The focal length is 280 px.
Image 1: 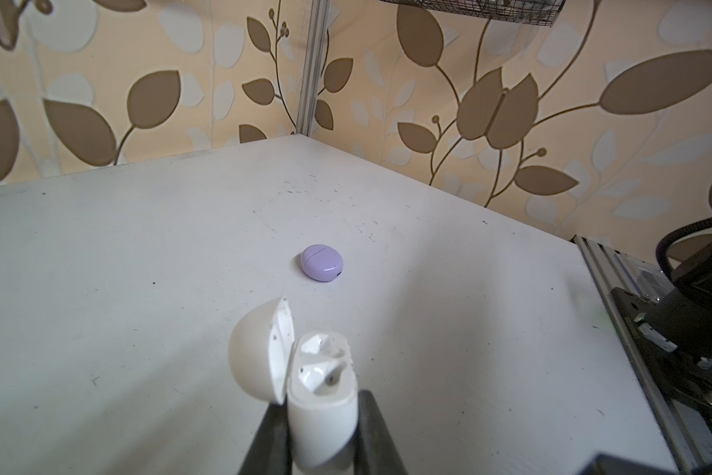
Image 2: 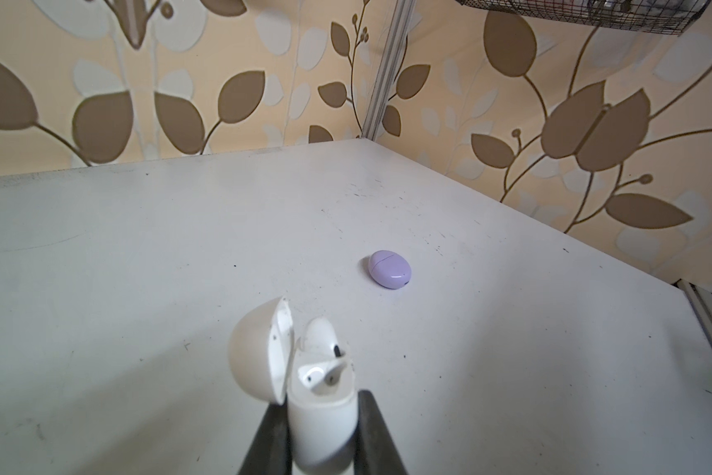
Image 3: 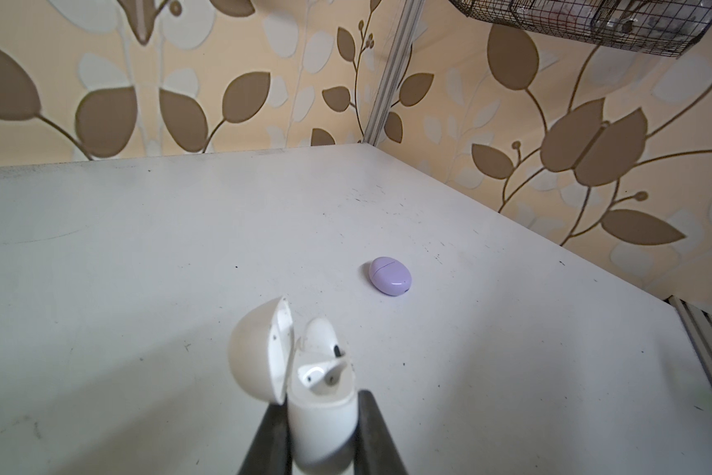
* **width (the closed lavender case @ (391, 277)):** 0.050 metres
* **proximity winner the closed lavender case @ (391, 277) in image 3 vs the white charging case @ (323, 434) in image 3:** The white charging case
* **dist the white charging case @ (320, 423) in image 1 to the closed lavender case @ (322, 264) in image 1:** 0.237 metres
